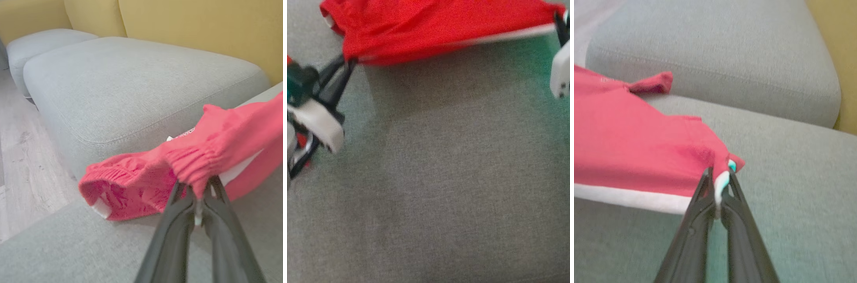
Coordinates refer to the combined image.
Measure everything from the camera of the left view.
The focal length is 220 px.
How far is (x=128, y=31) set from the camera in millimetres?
1371

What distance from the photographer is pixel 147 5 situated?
1075 millimetres

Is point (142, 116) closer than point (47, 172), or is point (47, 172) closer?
point (142, 116)

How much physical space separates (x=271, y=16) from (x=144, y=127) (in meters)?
0.481

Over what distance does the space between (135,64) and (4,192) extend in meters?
0.714

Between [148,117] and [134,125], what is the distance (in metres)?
0.034

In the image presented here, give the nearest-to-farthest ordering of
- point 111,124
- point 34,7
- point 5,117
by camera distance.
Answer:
point 111,124
point 5,117
point 34,7

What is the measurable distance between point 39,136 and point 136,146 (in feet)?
3.209

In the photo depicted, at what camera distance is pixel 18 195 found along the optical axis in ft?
2.974

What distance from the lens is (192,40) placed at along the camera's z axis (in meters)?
0.868

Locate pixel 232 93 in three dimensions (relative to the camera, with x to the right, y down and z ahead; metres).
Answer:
(0.223, -0.121, 0.508)

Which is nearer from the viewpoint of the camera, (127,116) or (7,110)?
(127,116)

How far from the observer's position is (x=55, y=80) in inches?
30.19

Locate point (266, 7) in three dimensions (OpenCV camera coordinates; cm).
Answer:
(33.6, -37.4, 54.1)

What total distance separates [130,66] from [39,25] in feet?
6.564

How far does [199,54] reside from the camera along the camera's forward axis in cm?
69.1

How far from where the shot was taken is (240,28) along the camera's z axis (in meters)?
0.639

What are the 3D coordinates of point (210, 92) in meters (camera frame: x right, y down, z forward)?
(0.160, -0.118, 0.495)

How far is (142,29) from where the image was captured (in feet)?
3.968

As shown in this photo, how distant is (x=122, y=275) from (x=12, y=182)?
960 mm

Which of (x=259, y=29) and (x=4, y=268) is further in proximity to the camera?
(x=259, y=29)

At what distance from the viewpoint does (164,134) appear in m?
0.444

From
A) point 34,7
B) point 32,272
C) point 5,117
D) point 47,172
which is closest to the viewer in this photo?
point 32,272
